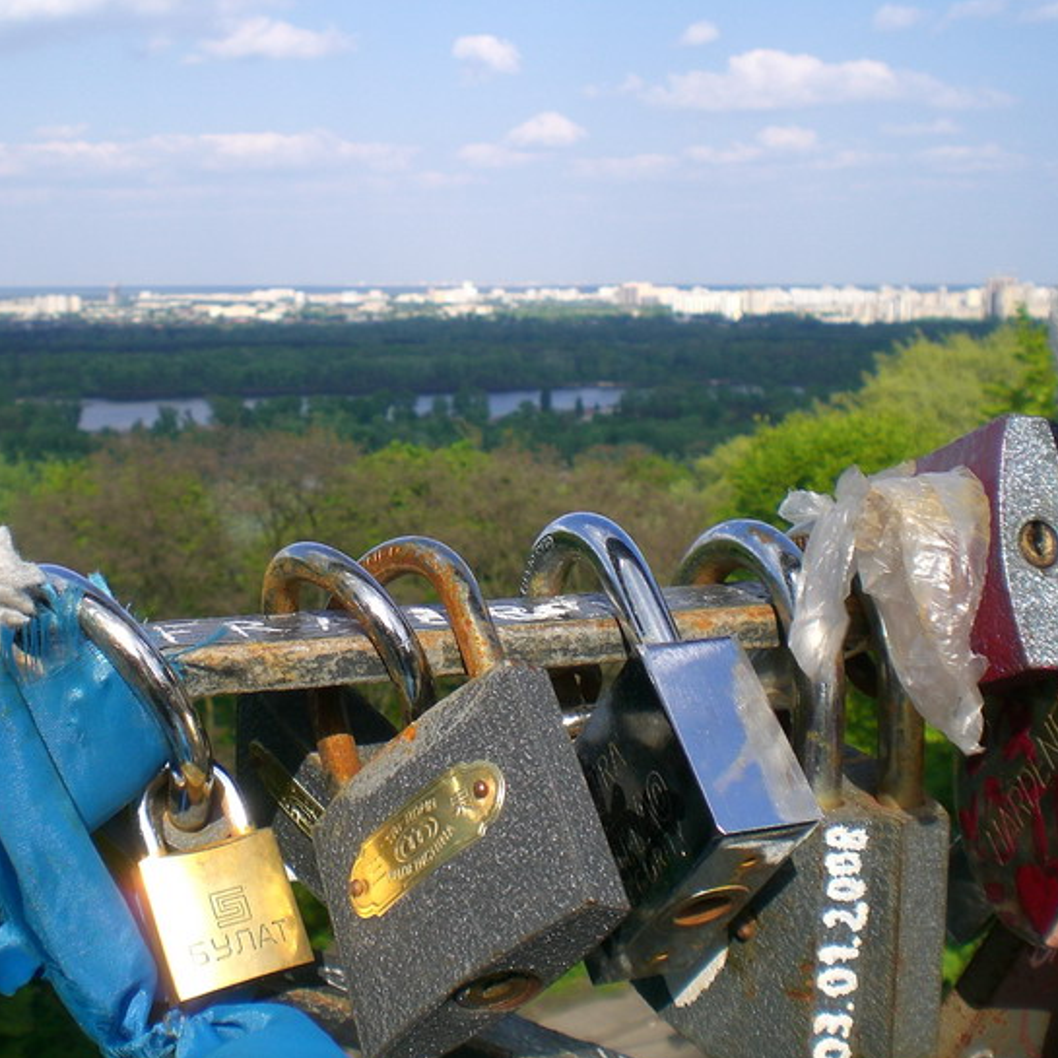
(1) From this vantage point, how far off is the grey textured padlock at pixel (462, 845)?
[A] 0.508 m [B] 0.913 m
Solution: A
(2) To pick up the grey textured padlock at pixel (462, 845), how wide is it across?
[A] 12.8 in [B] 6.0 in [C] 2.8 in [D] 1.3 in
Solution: C
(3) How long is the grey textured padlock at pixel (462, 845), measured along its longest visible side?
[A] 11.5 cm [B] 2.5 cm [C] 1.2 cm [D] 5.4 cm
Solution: A
